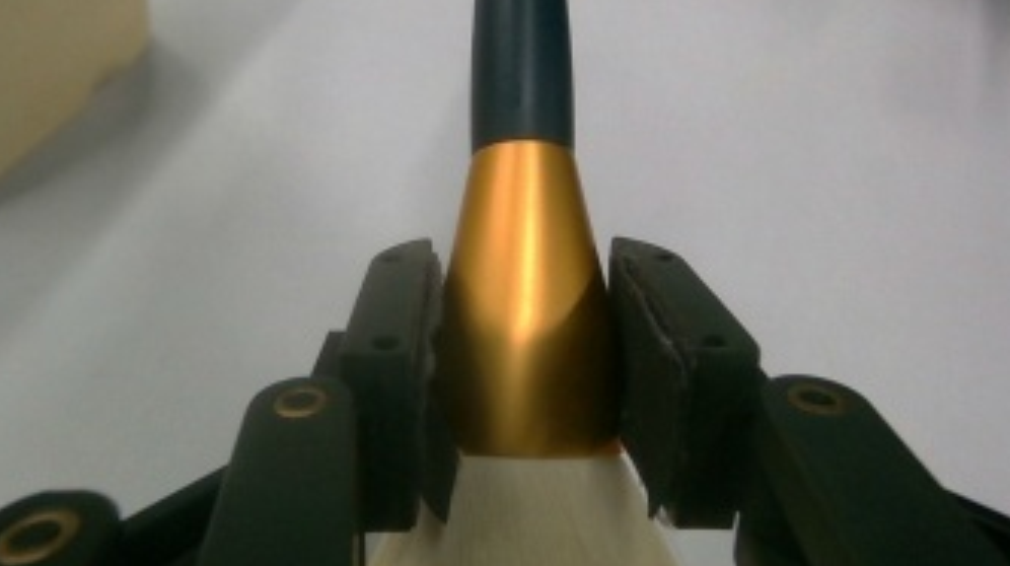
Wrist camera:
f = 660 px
### Looking at this picture, how long is the gold ferrule at <524, 339>?
1) 2.3 centimeters
2) 0.8 centimeters
3) 1.3 centimeters
4) 4.0 centimeters
4

### Please work out how wide the gold ferrule at <524, 339> is.
1) 4.3 centimeters
2) 8.7 centimeters
3) 17.7 centimeters
4) 2.1 centimeters
4

